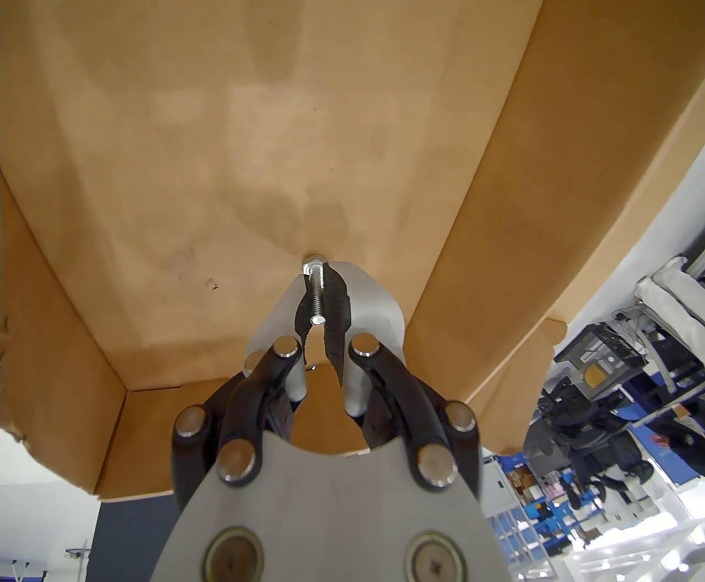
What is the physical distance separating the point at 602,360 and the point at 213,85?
3.011 m

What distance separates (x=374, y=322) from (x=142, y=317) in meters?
0.125

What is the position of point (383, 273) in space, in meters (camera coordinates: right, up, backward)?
(0.026, 0.005, -0.165)

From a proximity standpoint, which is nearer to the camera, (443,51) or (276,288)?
(443,51)

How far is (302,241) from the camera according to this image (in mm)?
137

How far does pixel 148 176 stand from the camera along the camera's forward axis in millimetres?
101

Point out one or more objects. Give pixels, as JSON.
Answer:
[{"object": "small silver threaded bolt", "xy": [317, 292]}]

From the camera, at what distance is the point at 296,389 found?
89 mm

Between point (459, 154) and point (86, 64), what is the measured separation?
5.76 inches

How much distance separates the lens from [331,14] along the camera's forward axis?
0.084 meters

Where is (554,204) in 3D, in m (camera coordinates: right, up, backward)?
(0.087, 0.031, -0.103)

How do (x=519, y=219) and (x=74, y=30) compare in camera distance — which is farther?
(x=519, y=219)

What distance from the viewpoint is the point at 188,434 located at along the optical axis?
66 millimetres

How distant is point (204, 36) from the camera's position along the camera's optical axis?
0.263 ft

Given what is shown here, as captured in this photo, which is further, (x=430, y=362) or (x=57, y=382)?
(x=430, y=362)

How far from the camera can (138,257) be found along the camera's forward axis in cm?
12.1

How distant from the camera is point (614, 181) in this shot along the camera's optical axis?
84mm
